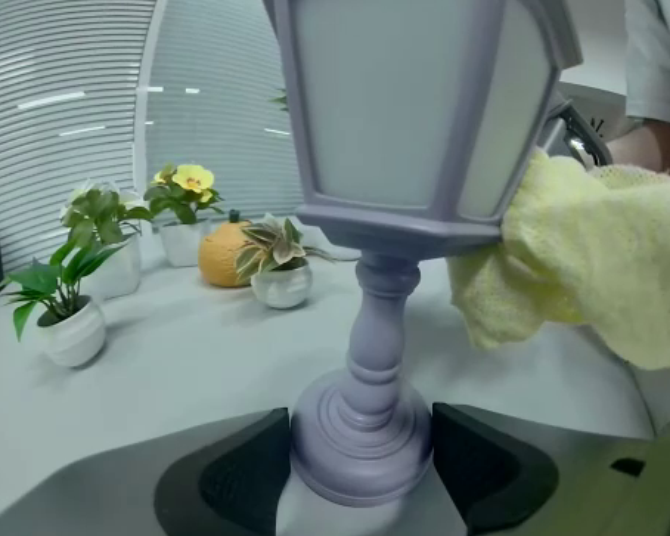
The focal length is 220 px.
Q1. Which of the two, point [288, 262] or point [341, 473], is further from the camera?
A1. Point [288, 262] sits farther back.

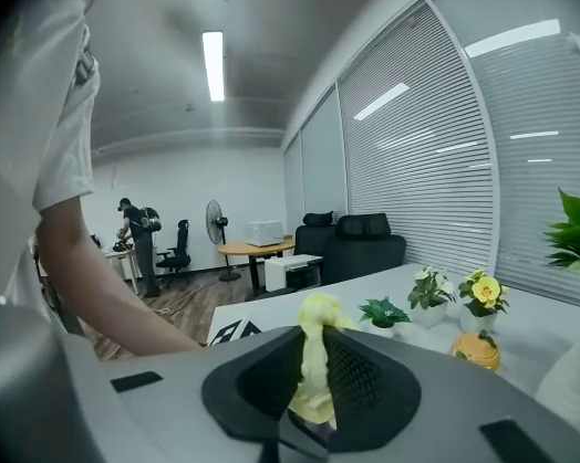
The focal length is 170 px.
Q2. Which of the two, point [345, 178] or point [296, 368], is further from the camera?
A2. Point [345, 178] sits farther back.

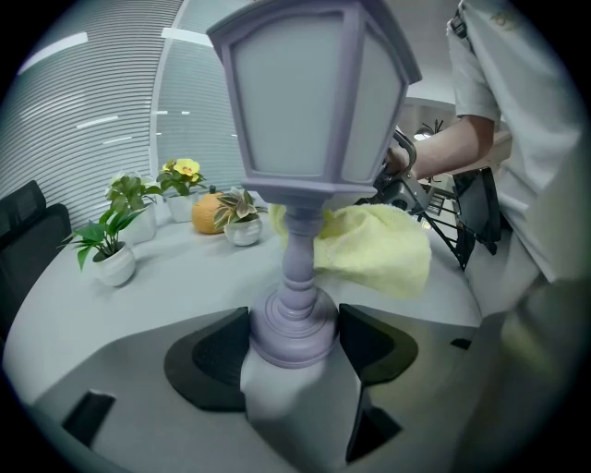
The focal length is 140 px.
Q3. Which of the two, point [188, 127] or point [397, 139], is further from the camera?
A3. Point [188, 127] sits farther back.

